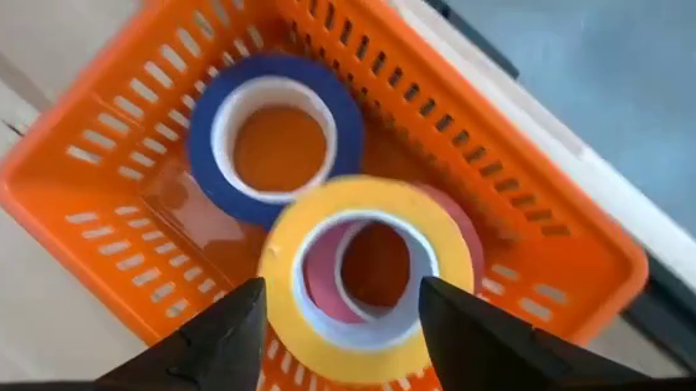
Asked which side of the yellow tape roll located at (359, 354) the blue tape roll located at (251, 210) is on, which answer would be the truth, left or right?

left

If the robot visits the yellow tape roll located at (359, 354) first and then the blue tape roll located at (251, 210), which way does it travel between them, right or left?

left

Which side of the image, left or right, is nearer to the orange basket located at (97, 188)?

left

